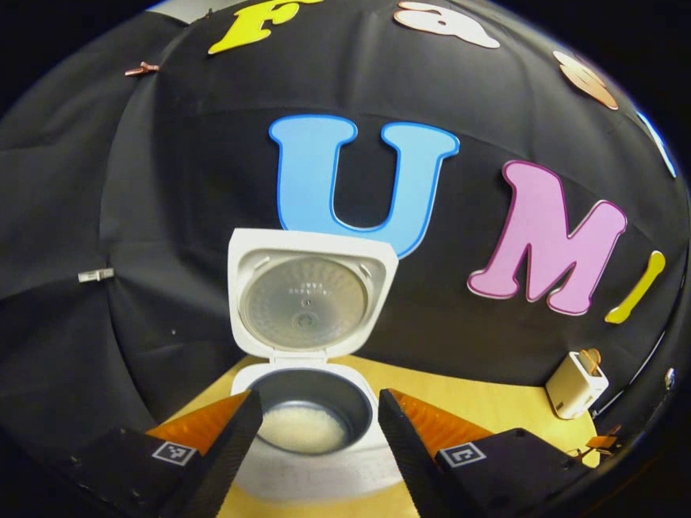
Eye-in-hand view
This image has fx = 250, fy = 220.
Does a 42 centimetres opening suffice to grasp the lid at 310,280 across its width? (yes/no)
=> Yes
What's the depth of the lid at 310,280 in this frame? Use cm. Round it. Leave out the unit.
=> 36
